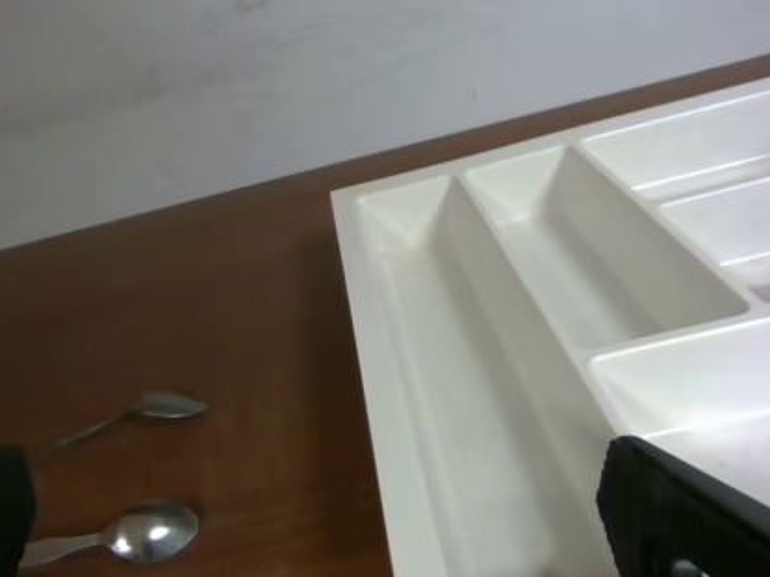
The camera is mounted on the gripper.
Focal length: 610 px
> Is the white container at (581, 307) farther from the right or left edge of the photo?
Left
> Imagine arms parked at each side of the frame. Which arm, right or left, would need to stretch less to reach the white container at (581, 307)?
Right
